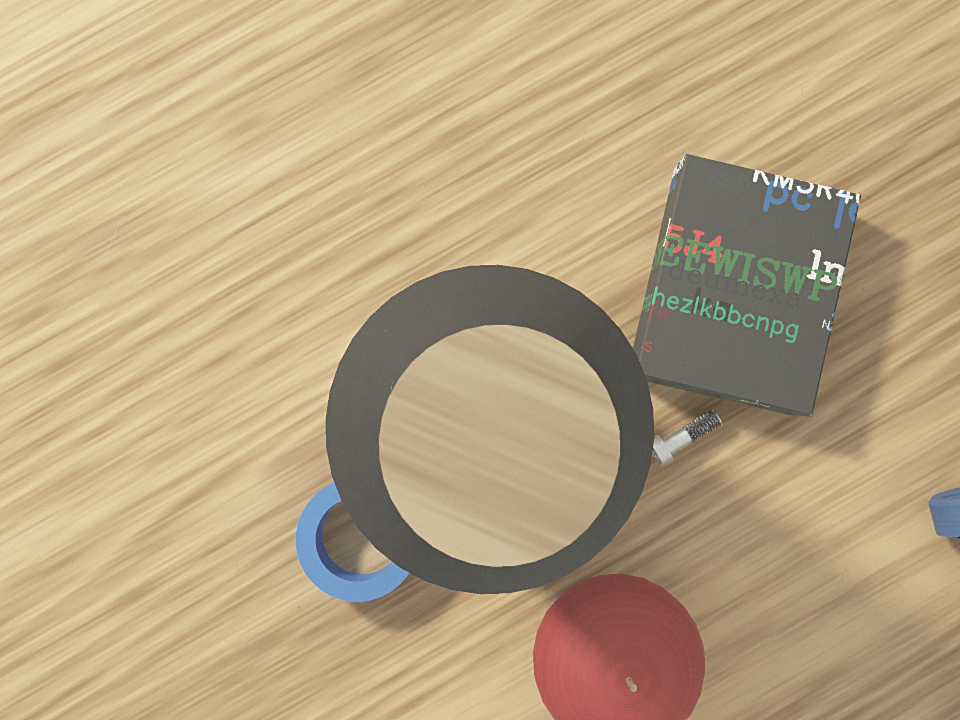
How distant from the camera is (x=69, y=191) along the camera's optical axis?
0.439m

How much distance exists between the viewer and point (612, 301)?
43.7cm

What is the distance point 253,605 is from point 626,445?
0.821 ft

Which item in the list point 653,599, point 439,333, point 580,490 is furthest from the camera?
point 653,599

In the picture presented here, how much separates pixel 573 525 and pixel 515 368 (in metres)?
0.021

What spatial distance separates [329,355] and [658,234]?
14.2 cm

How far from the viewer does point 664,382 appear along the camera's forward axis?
416 mm

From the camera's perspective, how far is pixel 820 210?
412 mm

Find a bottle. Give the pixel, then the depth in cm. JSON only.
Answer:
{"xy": [489, 429], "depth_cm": 13.4}

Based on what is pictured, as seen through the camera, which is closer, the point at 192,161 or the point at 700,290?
the point at 700,290

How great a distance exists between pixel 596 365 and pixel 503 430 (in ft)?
0.292

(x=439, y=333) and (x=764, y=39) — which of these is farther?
(x=764, y=39)

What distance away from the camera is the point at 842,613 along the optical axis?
432mm

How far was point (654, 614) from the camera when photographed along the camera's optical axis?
0.382 m

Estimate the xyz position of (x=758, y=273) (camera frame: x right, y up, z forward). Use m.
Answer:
(0.106, 0.033, 0.411)

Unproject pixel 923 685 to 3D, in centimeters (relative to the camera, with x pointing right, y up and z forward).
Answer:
(17.7, -13.0, 43.0)

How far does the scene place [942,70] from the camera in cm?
44.2

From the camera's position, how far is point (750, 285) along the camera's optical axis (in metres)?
0.411
